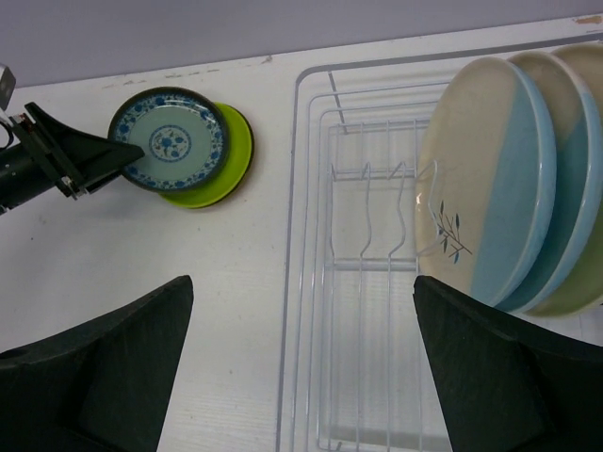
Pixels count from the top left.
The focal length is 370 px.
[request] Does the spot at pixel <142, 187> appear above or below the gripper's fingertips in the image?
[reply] In the image, the spot at pixel <142, 187> is above the gripper's fingertips.
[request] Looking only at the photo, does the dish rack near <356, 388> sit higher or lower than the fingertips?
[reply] The dish rack near <356, 388> is lower in the photo.
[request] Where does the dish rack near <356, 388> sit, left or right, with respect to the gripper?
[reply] For the dish rack near <356, 388>, it's right.
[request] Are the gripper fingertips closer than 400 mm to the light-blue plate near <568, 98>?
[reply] yes
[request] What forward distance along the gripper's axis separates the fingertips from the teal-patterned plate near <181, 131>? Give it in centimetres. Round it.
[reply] It's 33 cm.
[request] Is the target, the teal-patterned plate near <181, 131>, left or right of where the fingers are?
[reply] For the teal-patterned plate near <181, 131>, it's left.
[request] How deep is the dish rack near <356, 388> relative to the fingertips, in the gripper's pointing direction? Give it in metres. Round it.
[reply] 0.05 m more.
